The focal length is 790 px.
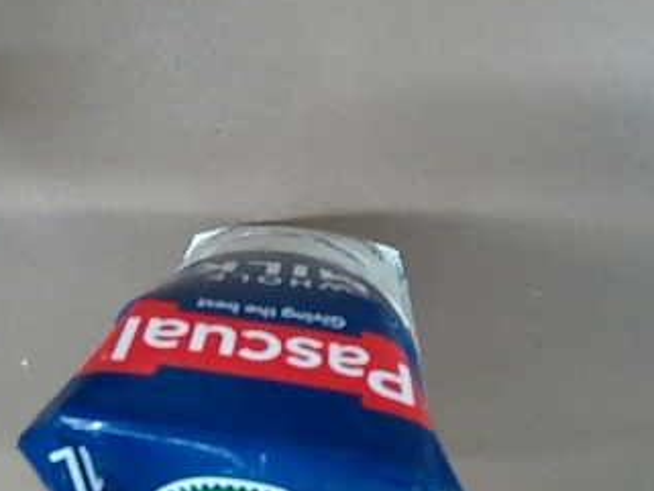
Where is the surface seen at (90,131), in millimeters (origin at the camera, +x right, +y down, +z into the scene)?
(-91, -44, 303)

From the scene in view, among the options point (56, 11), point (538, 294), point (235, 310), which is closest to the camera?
point (235, 310)

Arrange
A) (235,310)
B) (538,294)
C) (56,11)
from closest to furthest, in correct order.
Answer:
(235,310) → (56,11) → (538,294)

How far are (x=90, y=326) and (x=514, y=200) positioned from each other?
0.176 metres

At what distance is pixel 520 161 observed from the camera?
0.306 meters

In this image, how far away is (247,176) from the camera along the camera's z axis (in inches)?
12.07

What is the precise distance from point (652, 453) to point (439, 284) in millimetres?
117

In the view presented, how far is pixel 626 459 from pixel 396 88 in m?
0.181

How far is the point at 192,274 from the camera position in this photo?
0.552 ft

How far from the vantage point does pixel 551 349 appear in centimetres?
32.0

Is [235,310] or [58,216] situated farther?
[58,216]

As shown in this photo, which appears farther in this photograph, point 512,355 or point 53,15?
point 512,355

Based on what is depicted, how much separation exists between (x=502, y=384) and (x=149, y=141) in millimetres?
171

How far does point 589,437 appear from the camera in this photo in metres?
0.327

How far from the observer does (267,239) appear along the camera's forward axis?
209 millimetres

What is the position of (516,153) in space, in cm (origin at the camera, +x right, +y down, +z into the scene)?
(7.2, -3.5, 30.5)

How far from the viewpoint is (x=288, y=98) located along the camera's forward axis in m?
0.301

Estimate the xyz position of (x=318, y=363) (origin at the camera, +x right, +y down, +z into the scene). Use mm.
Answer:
(-1, 20, 135)

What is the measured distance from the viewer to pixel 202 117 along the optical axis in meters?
0.302

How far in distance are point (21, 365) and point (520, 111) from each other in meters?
0.224

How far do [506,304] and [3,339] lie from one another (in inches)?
8.07

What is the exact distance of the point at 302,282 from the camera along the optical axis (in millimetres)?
168

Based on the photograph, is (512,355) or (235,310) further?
(512,355)
